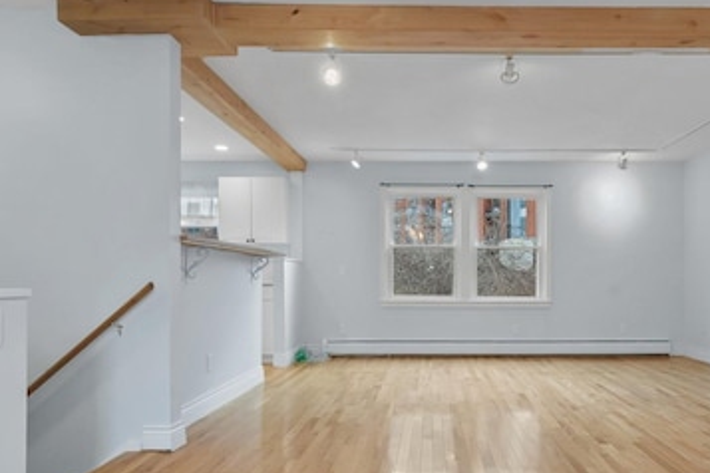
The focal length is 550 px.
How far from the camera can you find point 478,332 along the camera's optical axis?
6.65 m

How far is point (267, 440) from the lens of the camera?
3.24m

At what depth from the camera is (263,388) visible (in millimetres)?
4897

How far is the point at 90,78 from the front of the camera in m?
3.41

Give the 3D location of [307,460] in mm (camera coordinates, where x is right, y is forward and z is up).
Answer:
(-234, 2825, -1159)

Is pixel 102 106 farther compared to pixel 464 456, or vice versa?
pixel 102 106

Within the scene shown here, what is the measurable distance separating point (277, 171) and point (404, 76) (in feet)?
10.3

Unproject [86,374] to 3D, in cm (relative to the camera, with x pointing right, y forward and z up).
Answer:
(-146, 326, -78)

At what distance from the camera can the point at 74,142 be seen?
3.38 m

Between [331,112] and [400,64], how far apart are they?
1208mm

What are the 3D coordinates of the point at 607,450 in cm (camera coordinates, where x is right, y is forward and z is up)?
(138, 277, -116)

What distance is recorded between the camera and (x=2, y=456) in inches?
79.5

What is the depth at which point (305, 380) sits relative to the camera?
528 cm

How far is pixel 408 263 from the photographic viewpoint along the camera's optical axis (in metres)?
6.93

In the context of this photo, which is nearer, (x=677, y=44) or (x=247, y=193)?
(x=677, y=44)

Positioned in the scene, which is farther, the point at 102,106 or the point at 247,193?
the point at 247,193

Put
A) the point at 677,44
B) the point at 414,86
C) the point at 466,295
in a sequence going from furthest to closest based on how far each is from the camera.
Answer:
1. the point at 466,295
2. the point at 414,86
3. the point at 677,44

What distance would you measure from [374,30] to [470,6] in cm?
55

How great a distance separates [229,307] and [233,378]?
1.88 feet

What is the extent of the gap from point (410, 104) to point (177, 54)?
6.48 feet

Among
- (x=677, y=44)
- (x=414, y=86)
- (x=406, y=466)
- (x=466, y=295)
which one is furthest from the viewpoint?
(x=466, y=295)

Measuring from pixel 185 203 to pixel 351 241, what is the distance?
2.06m

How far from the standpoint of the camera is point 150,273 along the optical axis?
3253mm
